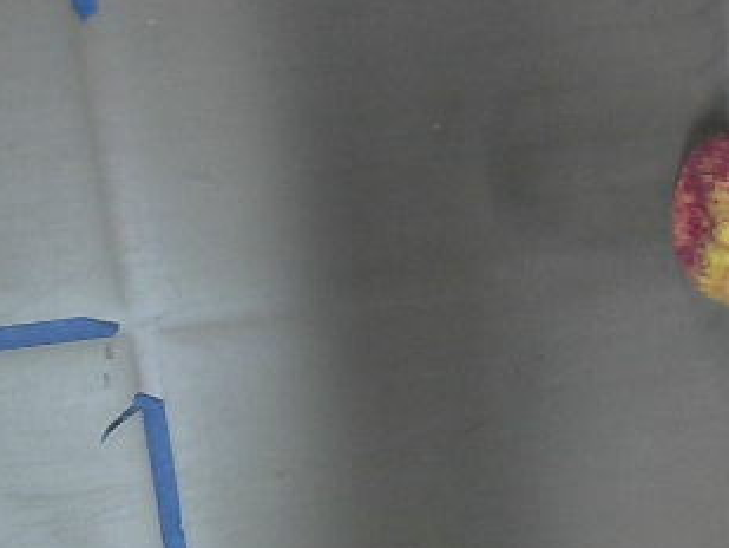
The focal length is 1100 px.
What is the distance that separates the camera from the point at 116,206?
0.428 m

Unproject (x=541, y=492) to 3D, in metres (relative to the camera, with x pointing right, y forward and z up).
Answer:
(0.074, 0.469, -0.092)

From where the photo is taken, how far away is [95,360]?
0.442 metres

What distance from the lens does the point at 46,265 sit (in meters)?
0.432

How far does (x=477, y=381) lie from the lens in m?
0.456

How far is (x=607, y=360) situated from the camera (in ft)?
1.503

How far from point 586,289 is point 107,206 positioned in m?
0.193

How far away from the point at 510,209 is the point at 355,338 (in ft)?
0.261

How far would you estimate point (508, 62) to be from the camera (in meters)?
0.427

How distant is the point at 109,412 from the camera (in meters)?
0.447

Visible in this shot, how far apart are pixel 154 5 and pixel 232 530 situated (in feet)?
0.709

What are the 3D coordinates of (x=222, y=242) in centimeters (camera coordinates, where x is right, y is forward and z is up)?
(-5.6, 43.5, 1.3)

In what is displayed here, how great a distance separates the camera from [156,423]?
0.450 m

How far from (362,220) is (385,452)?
0.098m

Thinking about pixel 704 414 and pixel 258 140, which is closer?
pixel 258 140

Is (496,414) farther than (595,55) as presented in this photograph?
Yes

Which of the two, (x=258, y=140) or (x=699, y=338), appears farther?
(x=699, y=338)

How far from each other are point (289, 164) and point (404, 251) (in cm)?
5.7

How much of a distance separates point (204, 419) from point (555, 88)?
190mm

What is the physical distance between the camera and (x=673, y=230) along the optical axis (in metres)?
0.446

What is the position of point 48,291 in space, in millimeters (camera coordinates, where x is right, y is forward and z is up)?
(-127, 434, -7)
